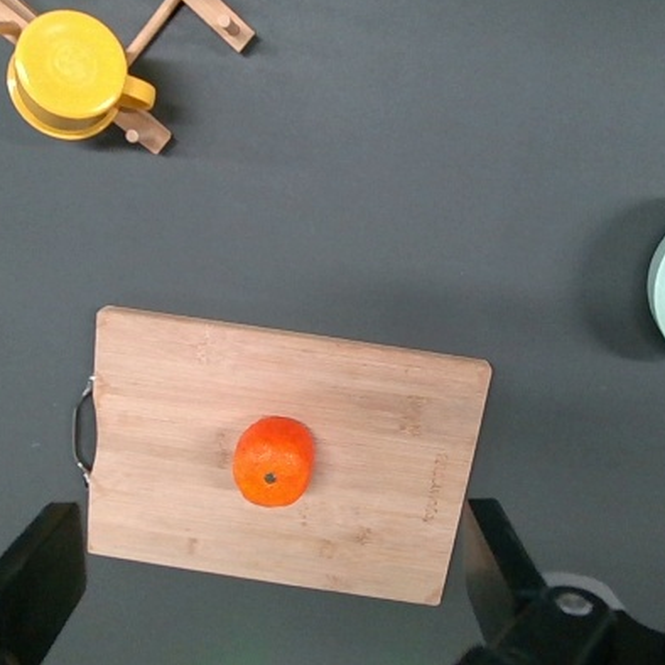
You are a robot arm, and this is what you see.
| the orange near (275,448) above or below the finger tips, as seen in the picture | above |
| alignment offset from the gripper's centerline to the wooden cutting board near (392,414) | 7.3 centimetres to the right, 7.1 centimetres down |
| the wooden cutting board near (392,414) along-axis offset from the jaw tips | 38.2 centimetres |
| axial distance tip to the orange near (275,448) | 34.2 centimetres |
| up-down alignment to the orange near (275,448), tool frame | 8.8 centimetres down |
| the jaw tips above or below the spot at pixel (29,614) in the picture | above |
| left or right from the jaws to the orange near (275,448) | left |
